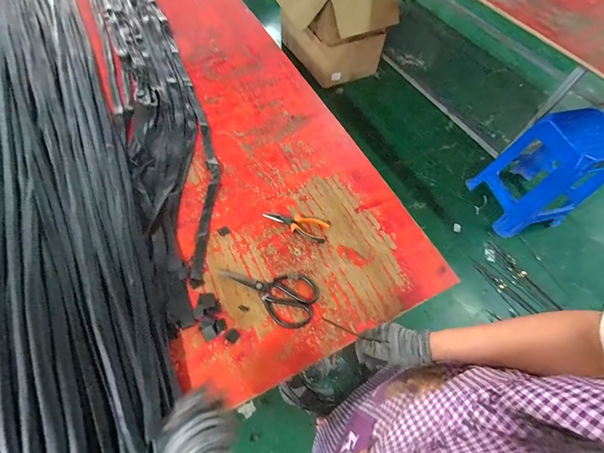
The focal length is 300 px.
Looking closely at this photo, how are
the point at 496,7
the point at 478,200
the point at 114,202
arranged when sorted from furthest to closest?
1. the point at 478,200
2. the point at 496,7
3. the point at 114,202

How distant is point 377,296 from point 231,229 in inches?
15.00

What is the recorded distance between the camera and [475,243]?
5.385ft

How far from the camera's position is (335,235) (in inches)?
29.44

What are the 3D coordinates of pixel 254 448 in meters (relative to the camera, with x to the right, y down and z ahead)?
(-0.181, 0.855, 1.161)

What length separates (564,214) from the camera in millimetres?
1604

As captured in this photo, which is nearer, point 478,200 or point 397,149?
point 478,200

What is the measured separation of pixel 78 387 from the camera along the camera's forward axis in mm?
513

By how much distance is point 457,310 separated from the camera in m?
1.42

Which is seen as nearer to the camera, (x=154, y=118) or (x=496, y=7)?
(x=154, y=118)

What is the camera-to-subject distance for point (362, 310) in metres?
0.66

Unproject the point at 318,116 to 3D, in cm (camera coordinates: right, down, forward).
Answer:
(5.4, -35.0, 95.6)

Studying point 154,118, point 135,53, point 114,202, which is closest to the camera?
point 114,202

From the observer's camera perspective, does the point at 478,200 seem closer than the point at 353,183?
No

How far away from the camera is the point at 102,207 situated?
0.71 metres

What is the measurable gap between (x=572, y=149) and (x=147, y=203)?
1.70 meters

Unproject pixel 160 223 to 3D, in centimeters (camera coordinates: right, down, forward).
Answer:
(-34.0, -0.8, 72.2)

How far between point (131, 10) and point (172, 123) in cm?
71.0

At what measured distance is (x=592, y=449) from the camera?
0.20 meters

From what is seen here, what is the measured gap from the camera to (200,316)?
63.1 cm

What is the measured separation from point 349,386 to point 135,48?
5.165 ft

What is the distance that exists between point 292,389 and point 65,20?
1.72 meters

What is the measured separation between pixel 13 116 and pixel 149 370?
850 mm
